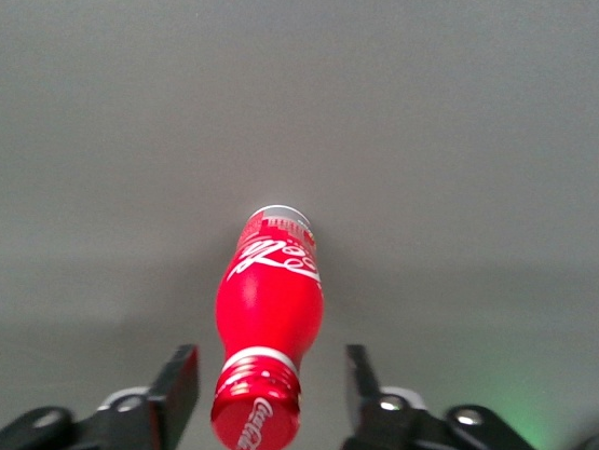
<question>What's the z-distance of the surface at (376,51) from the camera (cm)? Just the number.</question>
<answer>27.1</answer>
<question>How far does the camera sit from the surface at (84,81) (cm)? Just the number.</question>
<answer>26.9</answer>
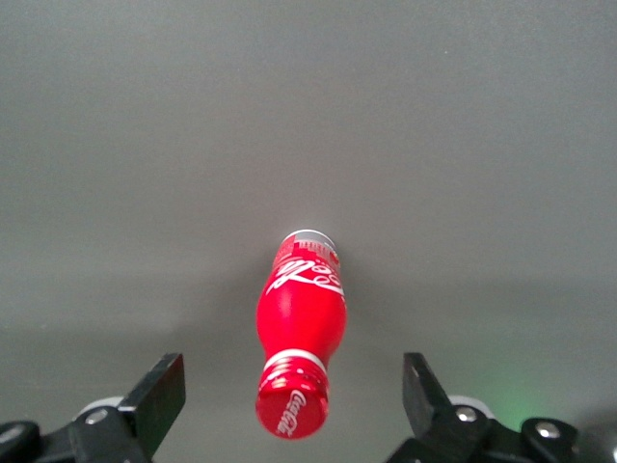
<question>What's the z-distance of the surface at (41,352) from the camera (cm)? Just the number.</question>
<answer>33.9</answer>
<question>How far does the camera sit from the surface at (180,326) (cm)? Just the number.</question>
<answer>33.4</answer>
